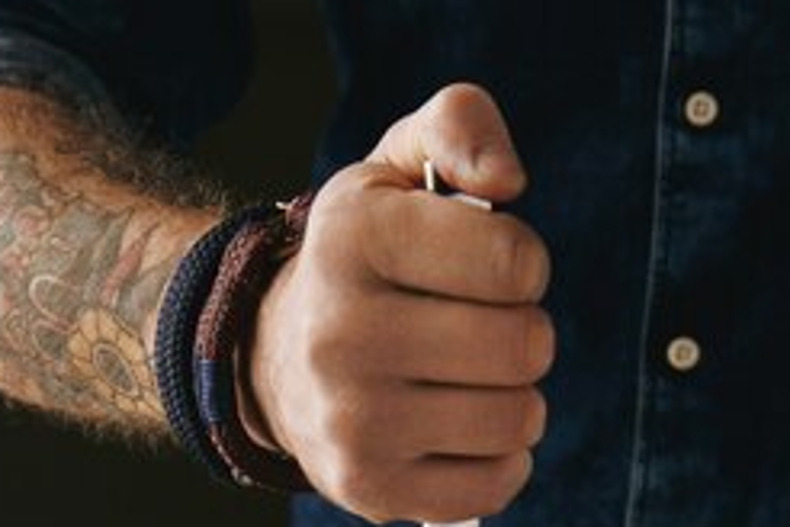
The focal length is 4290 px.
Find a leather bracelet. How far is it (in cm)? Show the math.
Pixel: (236, 339)
Opposite edges: (236, 483), (255, 213)
Size in the image = √((255 − 236)² + (483 − 213)²) = 271 px
Actual size ≈ 7.7 cm
Depth = focal length × actual size / size in the image = 4290 × 7.7 / 271 = 121.9 cm
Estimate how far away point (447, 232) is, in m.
1.10
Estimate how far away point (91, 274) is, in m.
1.33
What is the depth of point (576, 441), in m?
1.50
